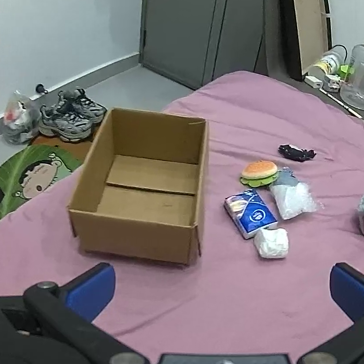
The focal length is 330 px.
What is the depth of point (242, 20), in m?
1.268
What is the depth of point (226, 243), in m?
0.444
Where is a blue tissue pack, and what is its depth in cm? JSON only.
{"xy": [250, 213], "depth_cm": 46.4}
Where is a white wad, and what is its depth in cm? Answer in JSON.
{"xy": [271, 241], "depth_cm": 42.5}
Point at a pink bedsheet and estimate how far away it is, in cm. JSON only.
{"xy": [271, 299], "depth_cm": 38.9}
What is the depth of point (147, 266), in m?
0.401
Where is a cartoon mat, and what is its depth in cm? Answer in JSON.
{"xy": [28, 175], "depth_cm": 102.7}
